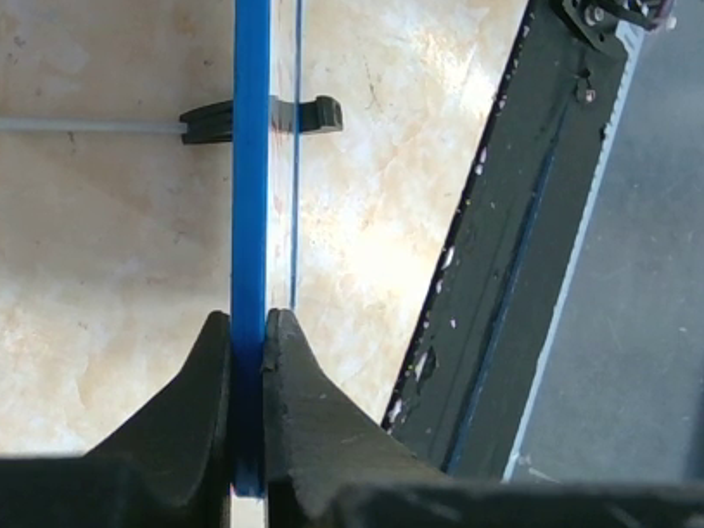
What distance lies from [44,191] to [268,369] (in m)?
0.196

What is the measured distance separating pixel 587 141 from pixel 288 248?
278 millimetres

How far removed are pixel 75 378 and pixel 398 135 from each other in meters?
0.218

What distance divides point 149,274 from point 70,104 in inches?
3.05

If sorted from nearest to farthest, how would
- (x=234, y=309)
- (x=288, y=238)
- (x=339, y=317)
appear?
(x=234, y=309), (x=288, y=238), (x=339, y=317)

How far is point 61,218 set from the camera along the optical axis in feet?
0.912

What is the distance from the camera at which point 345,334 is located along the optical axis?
1.305 feet

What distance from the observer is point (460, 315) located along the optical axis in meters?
0.464

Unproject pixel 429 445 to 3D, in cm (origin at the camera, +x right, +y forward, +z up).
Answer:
(4.4, 45.1, -10.6)

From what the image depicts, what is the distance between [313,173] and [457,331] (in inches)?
5.84

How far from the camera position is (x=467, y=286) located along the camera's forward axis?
1.529ft

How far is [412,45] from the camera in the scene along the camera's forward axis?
415 mm

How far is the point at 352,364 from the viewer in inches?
15.85

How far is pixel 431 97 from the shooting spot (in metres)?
0.431

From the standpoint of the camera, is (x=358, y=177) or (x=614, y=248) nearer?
(x=358, y=177)

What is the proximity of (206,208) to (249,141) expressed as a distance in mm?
210

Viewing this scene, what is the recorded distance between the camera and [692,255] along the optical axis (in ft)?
2.245

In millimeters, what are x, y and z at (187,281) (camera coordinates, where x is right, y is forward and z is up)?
(-73, 323, -8)

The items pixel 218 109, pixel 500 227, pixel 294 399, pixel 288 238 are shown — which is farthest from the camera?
pixel 500 227

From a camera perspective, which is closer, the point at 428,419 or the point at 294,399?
the point at 294,399

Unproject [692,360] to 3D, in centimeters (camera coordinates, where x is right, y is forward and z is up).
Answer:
(29.5, 70.0, -8.4)

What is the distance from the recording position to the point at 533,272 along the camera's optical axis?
0.511 meters
